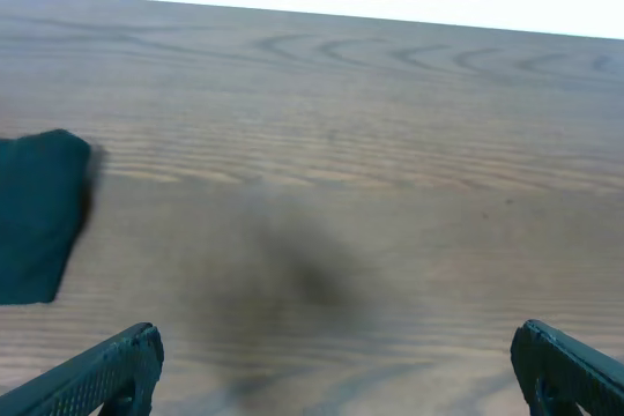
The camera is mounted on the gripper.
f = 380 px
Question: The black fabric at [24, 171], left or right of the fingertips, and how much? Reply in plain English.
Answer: Seen from the wrist camera, the black fabric at [24, 171] is offset from the fingertips by 26.4 cm left.

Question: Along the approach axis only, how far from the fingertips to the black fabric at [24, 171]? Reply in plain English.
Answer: The fingertips would draw level with the black fabric at [24, 171] after a forward move of 22.2 cm.

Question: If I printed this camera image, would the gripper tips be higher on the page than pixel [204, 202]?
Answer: No.

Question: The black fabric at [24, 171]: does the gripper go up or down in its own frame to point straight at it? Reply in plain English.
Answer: To aim directly at the black fabric at [24, 171], the end effector must shift, in its own frame, down.

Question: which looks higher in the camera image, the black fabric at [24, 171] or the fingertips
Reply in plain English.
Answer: The black fabric at [24, 171] is higher in the camera image.

